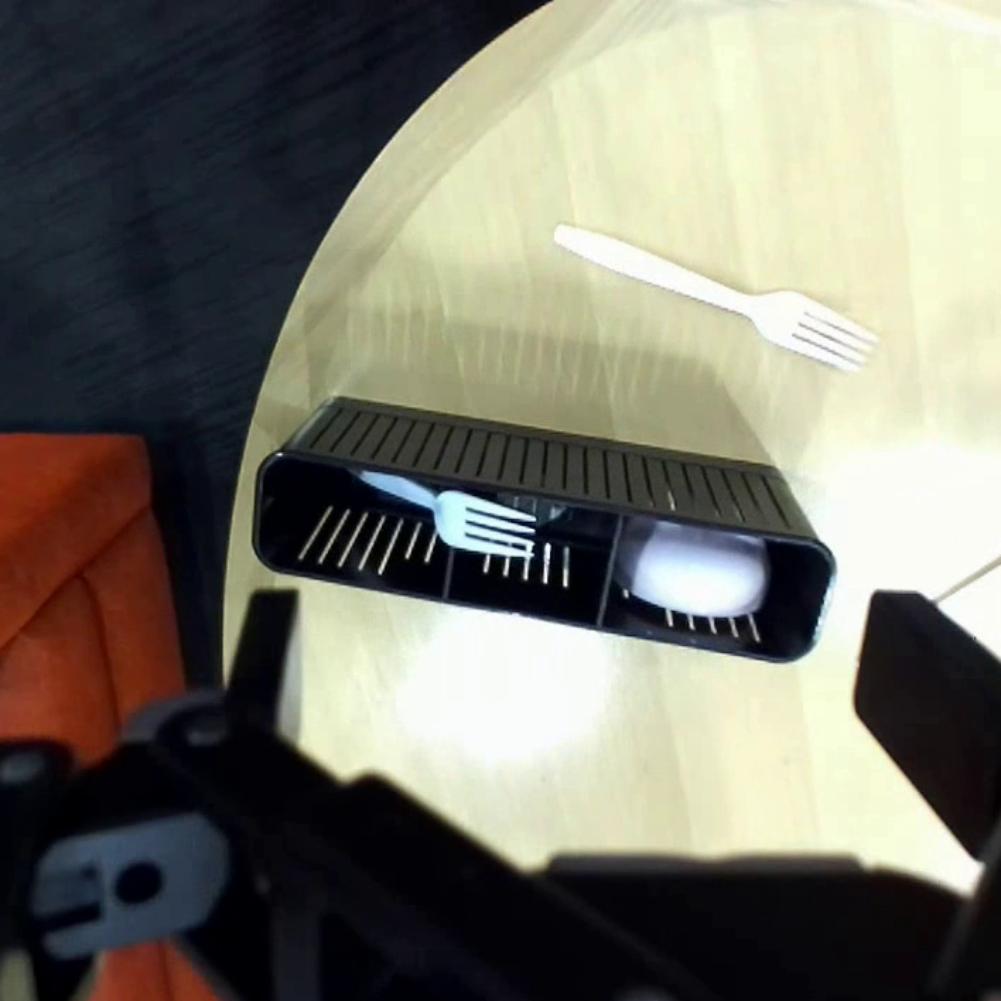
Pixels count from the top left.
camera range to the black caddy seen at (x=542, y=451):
51.8cm.
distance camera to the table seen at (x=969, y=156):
46.9cm.
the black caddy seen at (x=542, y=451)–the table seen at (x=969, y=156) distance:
23.2cm.
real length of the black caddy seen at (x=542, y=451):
25.8cm.
